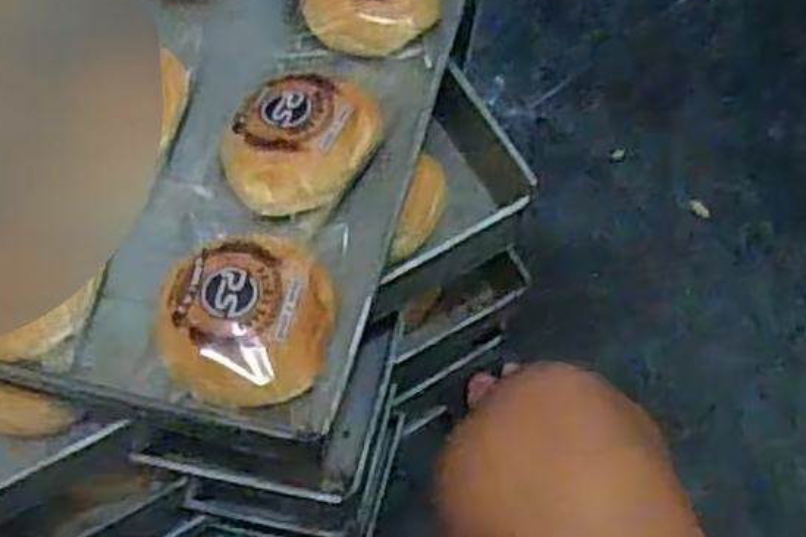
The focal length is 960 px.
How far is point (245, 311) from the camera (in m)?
0.51
